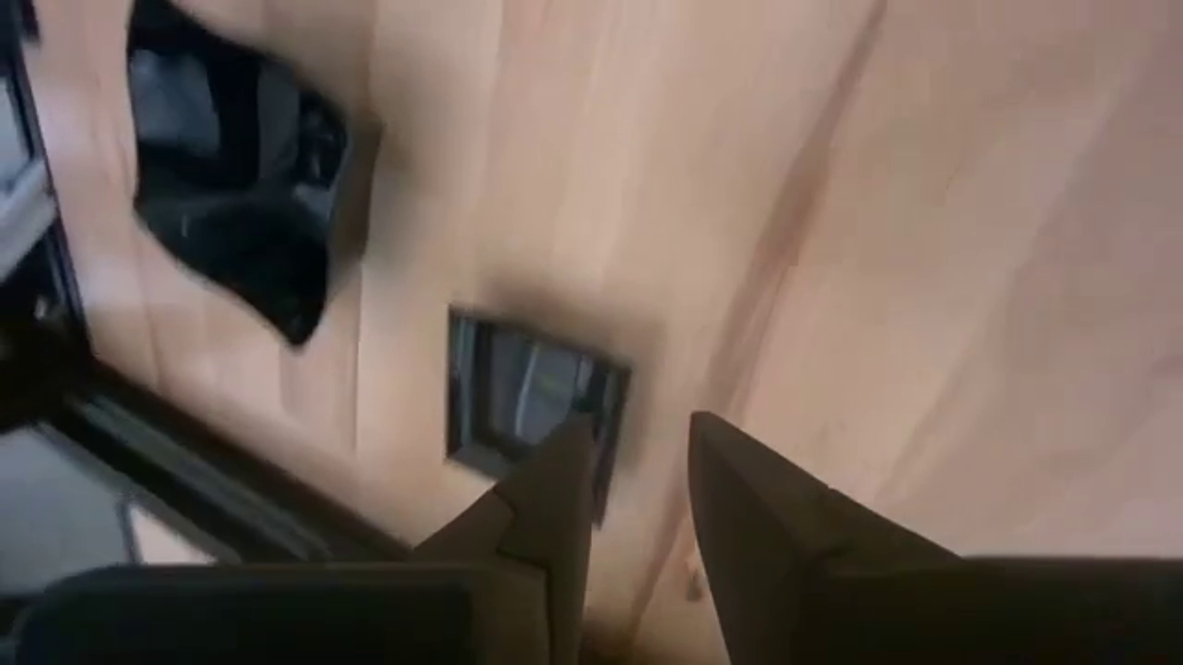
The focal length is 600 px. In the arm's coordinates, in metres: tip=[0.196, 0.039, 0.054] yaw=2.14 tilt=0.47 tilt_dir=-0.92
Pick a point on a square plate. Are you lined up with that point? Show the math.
Square plate: pixel (536, 392)
Where the gripper would land: (736, 319)
Gap right in the picture ≈ -0.060 m
Gap up in the picture ≈ -0.034 m
Picture right, in the arm's axes = (cos(yaw), sin(yaw)) = (cos(2.14), sin(2.14)) = (-0.539, 0.842)
Picture up, in the arm's axes = (-sin(yaw), cos(yaw)) = (-0.842, -0.539)
Move = gap right * picture right + gap up * picture up = -0.060 * (-0.539, 0.842) + (-0.034) * (-0.842, -0.539) = (0.061, -0.032) m
Target = tip + move = (0.196, 0.039) + (0.061, -0.032) = (0.257, 0.007) m
Distance to move = sqrt(0.061^2 + (-0.032)^2) = 0.069 m
Lined up (within 0.02 m)? 0.069 >= 0.02, so no
